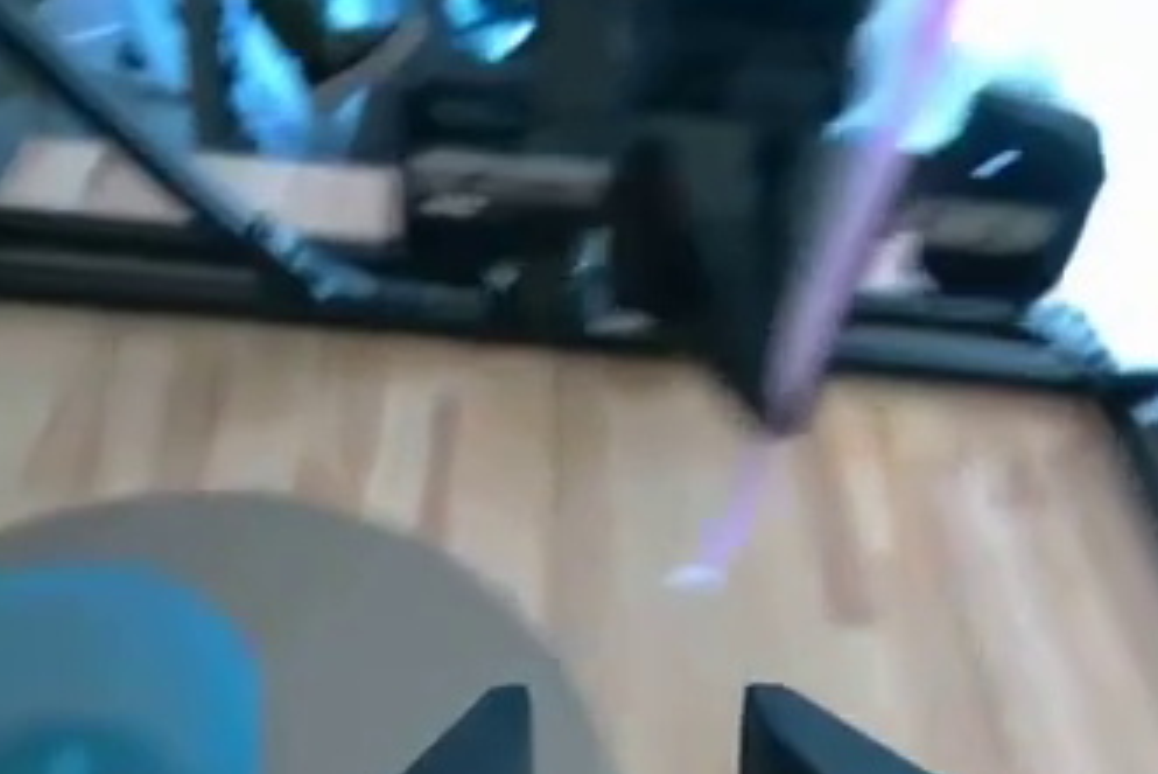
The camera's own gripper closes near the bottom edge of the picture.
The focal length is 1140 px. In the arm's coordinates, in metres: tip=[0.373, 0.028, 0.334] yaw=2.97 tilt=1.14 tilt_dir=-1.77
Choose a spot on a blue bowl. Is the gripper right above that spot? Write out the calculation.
Blue bowl: at (5, 740)
Where the gripper would land: below the picture
Error right in the picture: about -0.217 m
Error up in the picture: about 0.209 m
Picture right, in the arm's axes = (cos(yaw), sin(yaw)) = (cos(2.97), sin(2.97)) = (-0.985, 0.171)
Picture up, in the arm's axes = (-sin(yaw), cos(yaw)) = (-0.171, -0.985)
Move = error right * picture right + error up * picture up = -0.217 * (-0.985, 0.171) + 0.209 * (-0.171, -0.985) = (0.178, -0.243) m
Target = tip + move = (0.373, 0.028) + (0.178, -0.243) = (0.551, -0.215) m
Distance to move = sqrt(0.178^2 + (-0.243)^2) = 0.301 m
Lined up (within 0.02 m)? 0.301 >= 0.02, so no
